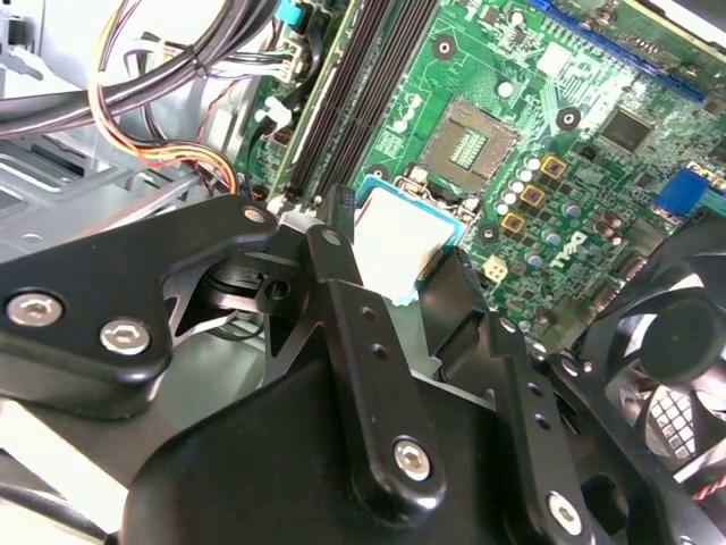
Point <92, 200> is how far from point <656, 199> in cm? Just the number.
Answer: 29.1
Which one is more in the foreground, point <363, 510> or point <656, 199>?
Answer: point <363, 510>
Give an estimate of the distance between point <531, 475> and point <163, 83>. In cm, please. Just the number.
Answer: 19.9
From the camera, how far is point <163, 83> in cm? Just the number.
Answer: 19.1
How much distance separates the camera from point <531, 475> in cm? Just the number.
Answer: 7.3
